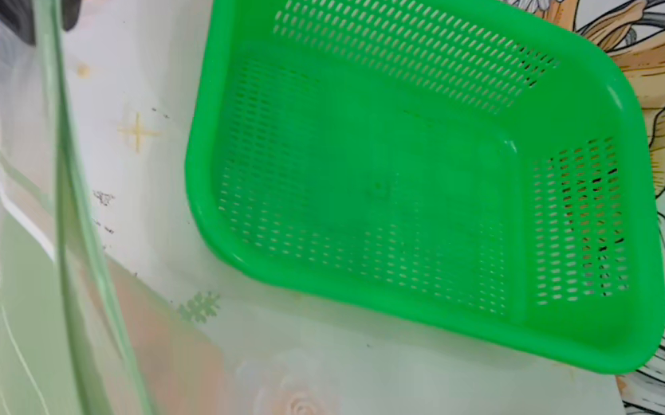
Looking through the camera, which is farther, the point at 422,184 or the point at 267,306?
the point at 422,184

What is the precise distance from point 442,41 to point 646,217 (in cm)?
19.8

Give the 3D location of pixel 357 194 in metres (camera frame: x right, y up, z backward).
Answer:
(0.016, 0.009, -0.480)

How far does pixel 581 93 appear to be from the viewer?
533 millimetres

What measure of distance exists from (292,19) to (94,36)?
164 mm

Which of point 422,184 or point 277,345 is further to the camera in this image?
point 422,184

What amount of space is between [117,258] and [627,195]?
1.305 ft

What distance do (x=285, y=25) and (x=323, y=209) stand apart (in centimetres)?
14.7

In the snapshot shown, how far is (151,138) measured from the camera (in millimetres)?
398

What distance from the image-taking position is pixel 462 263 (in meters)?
0.513

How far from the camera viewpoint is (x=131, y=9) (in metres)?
0.421

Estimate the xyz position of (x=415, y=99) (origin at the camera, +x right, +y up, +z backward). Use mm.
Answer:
(68, 92, -541)

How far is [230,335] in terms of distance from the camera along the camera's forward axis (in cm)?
38.8

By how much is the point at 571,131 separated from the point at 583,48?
0.213 feet

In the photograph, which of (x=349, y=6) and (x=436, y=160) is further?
(x=436, y=160)

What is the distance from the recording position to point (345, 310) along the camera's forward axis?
17.52 inches

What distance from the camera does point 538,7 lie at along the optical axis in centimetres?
62.0

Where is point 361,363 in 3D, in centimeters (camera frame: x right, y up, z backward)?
(1.9, -11.5, -43.9)

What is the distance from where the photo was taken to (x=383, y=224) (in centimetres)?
48.4

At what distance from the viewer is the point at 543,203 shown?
54.9 centimetres

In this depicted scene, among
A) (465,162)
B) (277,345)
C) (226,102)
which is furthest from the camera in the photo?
(465,162)

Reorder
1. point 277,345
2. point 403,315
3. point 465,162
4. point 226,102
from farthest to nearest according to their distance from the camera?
point 465,162
point 226,102
point 277,345
point 403,315

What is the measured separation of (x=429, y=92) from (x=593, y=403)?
0.965 ft
